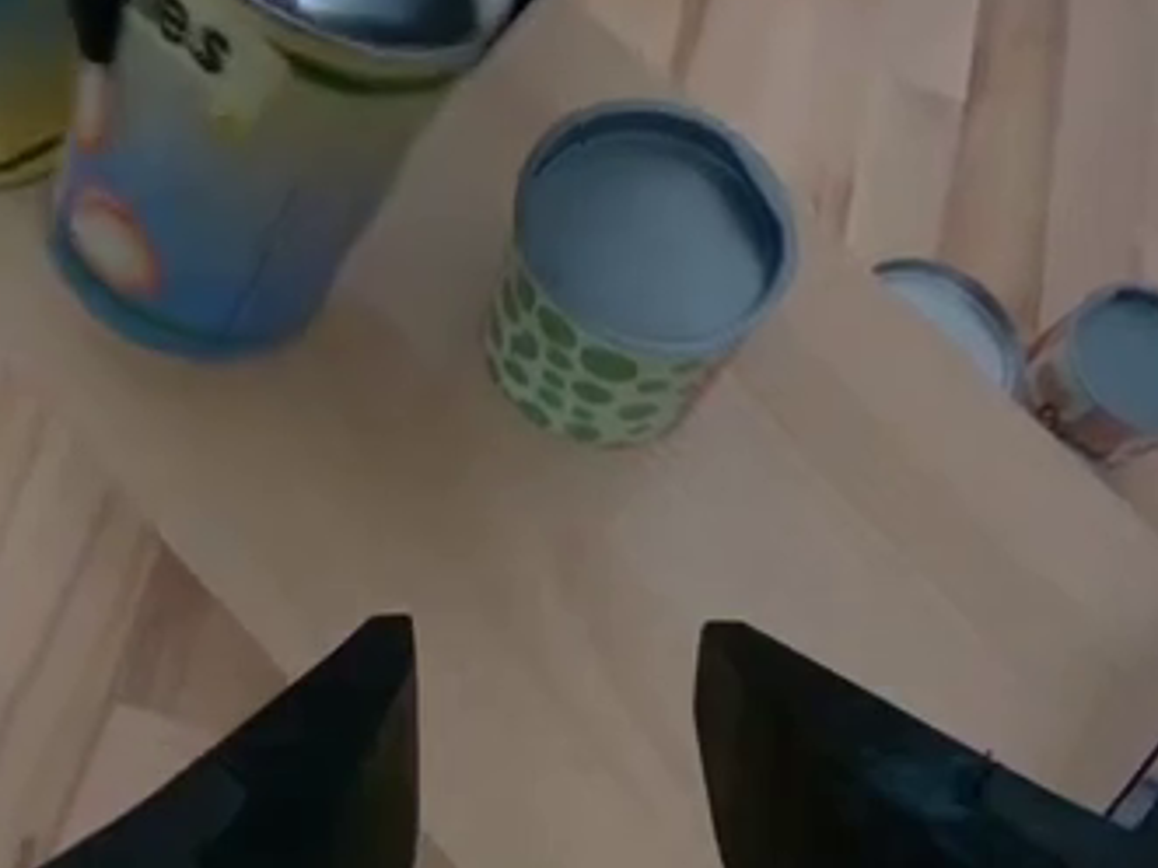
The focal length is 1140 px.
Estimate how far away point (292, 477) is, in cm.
28.1
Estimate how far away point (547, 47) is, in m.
0.336
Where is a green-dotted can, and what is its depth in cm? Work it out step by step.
Position in the image: (652, 253)
Opposite edges: (609, 443), (681, 108)
Size in pixels = sqrt((681 - 609)^2 + (443 - 108)^2) = 343 px
True size: about 8.0 cm
Depth = focal length * true size / size in pixels = 1140 * 8.0 / 343 = 26.6 cm
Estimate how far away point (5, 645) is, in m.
0.400
